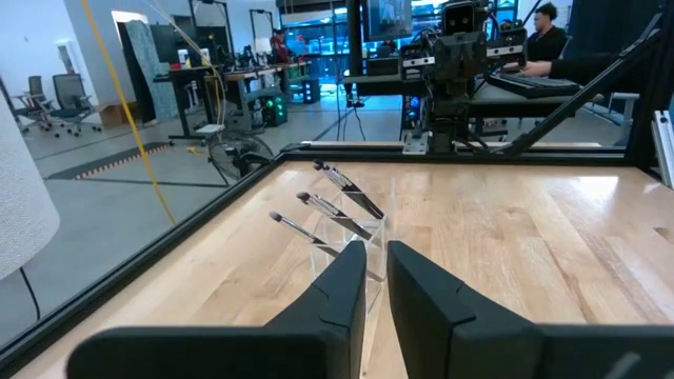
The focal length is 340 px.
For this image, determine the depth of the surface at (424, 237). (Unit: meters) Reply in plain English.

The camera is separated from the surface at (424, 237) by 0.45 meters.

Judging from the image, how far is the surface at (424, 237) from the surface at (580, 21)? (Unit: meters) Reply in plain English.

The distance separating the surface at (424, 237) and the surface at (580, 21) is roughly 4.20 meters.

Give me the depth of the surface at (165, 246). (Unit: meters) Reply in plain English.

The z-distance from the camera to the surface at (165, 246) is 0.46 meters.

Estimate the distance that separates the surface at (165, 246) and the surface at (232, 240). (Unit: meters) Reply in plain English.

Measured point to point, the surface at (165, 246) and the surface at (232, 240) are 0.09 meters apart.

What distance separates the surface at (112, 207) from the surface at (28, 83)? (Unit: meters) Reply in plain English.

A string stretched from the surface at (112, 207) to the surface at (28, 83) would measure 3.30 meters.

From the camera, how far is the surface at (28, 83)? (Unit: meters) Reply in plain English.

The surface at (28, 83) lies at roughly 4.46 meters from the camera.

